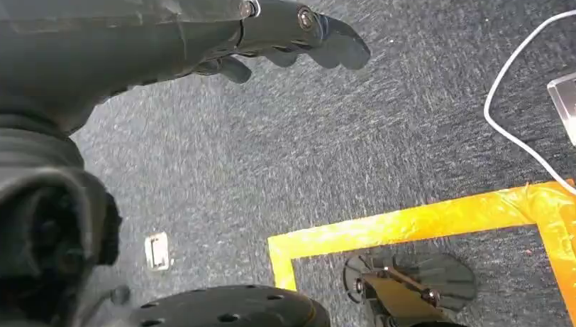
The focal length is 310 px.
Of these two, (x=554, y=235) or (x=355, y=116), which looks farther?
(x=355, y=116)

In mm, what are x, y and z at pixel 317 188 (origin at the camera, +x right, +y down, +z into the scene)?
(64, 54, 657)

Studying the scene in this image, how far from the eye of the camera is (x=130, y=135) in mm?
1162

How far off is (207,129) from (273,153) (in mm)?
264

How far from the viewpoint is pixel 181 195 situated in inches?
37.13

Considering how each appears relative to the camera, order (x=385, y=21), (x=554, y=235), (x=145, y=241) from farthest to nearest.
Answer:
(x=145, y=241) → (x=385, y=21) → (x=554, y=235)

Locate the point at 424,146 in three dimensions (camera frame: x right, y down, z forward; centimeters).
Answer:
(25.0, -3.2, 54.8)

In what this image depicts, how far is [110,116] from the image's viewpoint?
1.274 metres

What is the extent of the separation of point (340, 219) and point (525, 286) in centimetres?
31.2

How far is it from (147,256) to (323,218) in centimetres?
70.0

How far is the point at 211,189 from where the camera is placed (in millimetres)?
863

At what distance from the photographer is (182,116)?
975 mm

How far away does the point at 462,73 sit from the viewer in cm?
52.9

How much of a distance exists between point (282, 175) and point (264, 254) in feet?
0.641

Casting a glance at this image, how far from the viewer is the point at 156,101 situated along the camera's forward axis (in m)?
1.077

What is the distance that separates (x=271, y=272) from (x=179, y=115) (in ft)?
1.897

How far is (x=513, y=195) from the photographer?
0.462 metres

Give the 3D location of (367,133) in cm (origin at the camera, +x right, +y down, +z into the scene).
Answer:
(16.1, -6.1, 61.4)

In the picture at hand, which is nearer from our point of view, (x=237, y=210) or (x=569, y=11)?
(x=569, y=11)

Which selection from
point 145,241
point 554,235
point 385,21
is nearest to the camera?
point 554,235

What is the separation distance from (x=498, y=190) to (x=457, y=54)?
0.251 meters

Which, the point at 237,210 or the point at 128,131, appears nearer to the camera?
the point at 237,210

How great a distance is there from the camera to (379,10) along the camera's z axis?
64.1 centimetres
